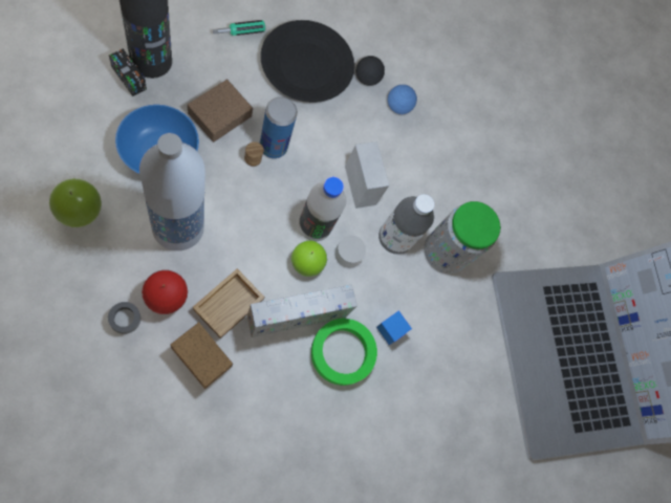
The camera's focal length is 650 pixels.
Distance of the box at (201, 355) from the lens?
Answer: Approx. 40.3 inches.
the depth at the surface at (399, 287)?
Answer: Approx. 45.8 inches.
how far is it the laptop at (590, 352) to the surface at (239, 86)
Answer: Approx. 31.9 inches.
Depth estimate for the laptop at (590, 352), please.
Answer: Approx. 46.6 inches.
Which sits further from the lens, the jar at (462, 237) or the surface at (239, 86)?
Answer: The surface at (239, 86).
Depth of the surface at (552, 421) from the viewer?
Answer: Approx. 44.5 inches.
Estimate how far from the lens the surface at (135, 118) is.
Answer: Approx. 44.7 inches.
Report the point-to-point distance between the jar at (462, 237) and the box at (201, 355).
Answer: Approx. 17.9 inches.
